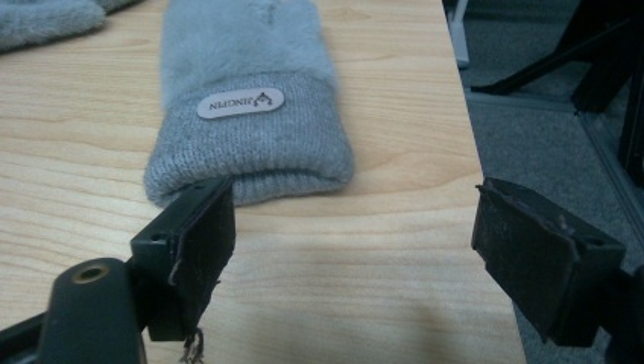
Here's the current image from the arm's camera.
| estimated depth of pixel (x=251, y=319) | 11 cm. |
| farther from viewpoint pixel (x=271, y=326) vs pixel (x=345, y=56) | Pixel (x=345, y=56). |
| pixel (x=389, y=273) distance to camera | 12 cm. |
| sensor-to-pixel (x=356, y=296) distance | 12 cm. |
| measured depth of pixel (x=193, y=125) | 13 cm. |
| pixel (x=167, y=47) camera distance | 18 cm. |
